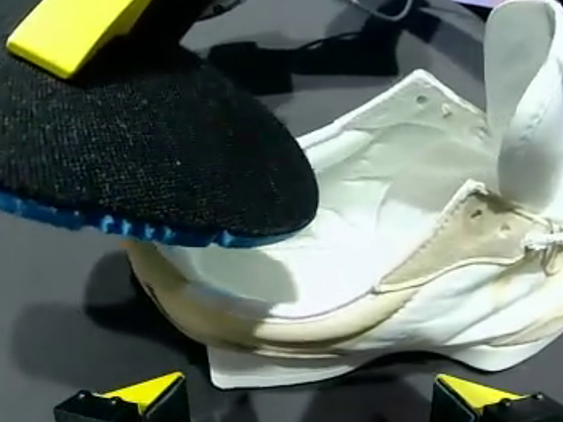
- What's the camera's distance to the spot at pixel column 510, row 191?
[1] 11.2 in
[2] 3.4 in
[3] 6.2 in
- 2
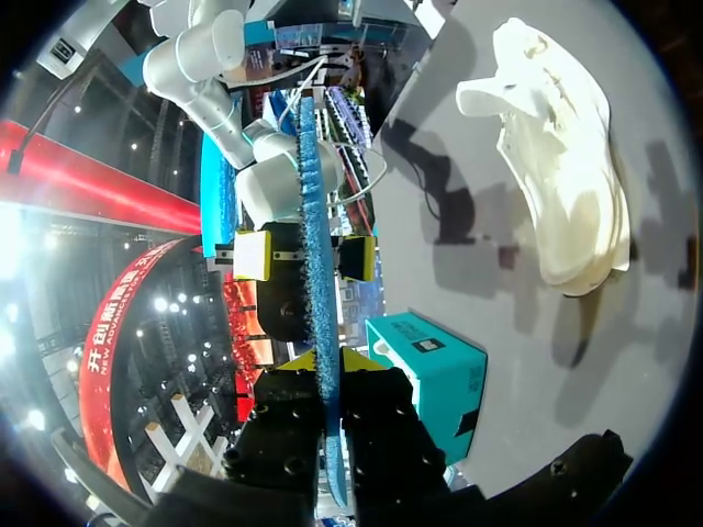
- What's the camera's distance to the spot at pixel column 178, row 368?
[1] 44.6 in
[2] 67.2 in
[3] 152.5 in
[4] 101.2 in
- 3
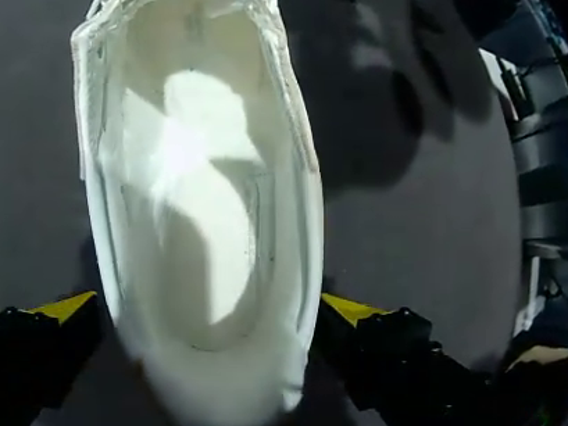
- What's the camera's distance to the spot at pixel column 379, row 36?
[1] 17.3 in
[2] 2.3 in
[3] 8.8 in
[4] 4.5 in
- 3
